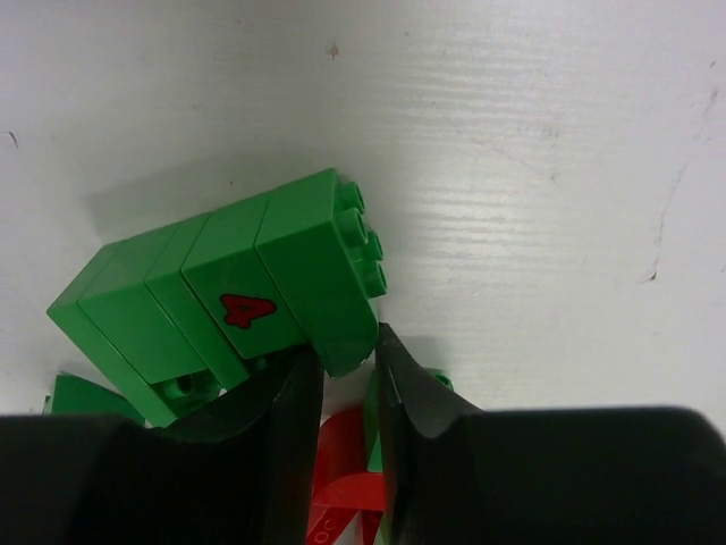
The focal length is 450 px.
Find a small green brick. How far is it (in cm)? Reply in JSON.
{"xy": [117, 301], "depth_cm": 11.0}
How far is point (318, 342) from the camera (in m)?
0.12
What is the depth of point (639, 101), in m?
0.12
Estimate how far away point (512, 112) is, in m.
0.12
